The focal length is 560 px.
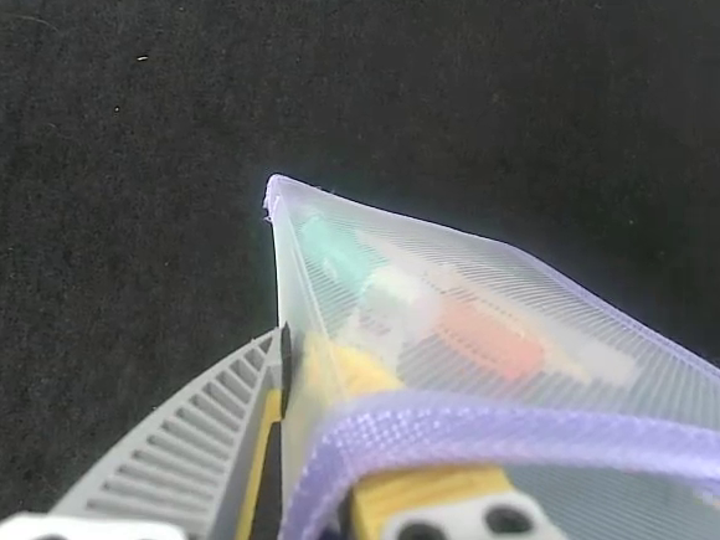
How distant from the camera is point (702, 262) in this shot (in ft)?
1.045

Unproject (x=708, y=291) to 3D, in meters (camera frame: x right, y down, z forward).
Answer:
(0.195, 0.012, 0.320)

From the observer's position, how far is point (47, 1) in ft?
0.836

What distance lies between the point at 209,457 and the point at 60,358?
0.678ft

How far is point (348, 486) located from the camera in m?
0.086

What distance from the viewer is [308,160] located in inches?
10.98

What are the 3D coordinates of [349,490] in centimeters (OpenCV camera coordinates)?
(-0.2, 3.3, 8.6)

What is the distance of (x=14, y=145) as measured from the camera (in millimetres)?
256

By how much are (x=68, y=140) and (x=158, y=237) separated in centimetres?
5.9

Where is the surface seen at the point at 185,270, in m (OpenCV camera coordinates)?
(-0.084, 0.000, 0.272)

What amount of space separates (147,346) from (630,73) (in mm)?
287

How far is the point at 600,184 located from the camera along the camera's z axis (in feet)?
1.002

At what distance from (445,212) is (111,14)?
186 mm

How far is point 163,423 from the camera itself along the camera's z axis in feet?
0.326

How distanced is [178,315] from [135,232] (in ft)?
0.145

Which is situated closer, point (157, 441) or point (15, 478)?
point (157, 441)

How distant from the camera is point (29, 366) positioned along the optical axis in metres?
0.262

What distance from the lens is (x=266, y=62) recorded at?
273 mm

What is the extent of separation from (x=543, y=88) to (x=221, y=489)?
10.75 inches

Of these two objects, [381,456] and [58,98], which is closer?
[381,456]

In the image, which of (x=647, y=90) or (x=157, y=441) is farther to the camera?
(x=647, y=90)
